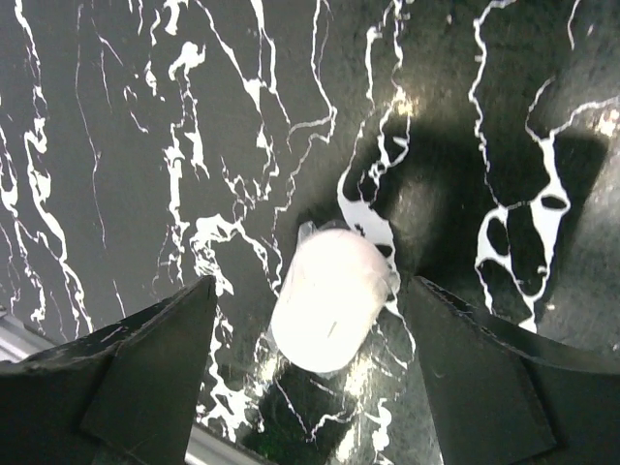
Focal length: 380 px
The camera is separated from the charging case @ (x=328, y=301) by 150 millimeters.
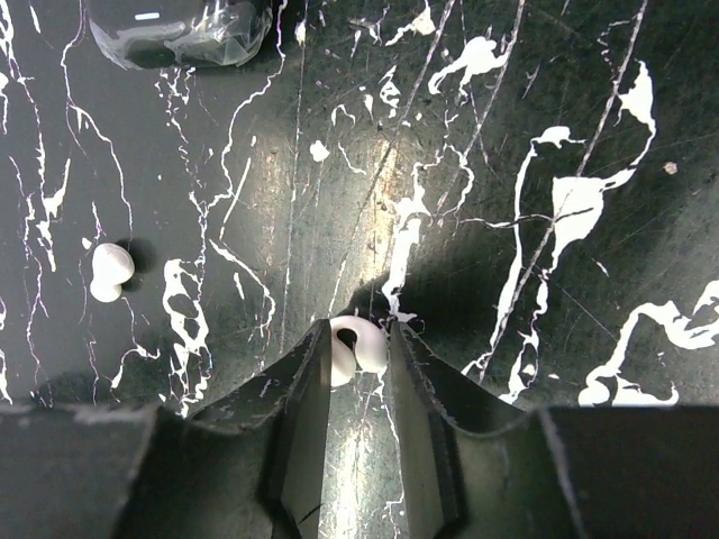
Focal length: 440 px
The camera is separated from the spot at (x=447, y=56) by 121 millimeters.
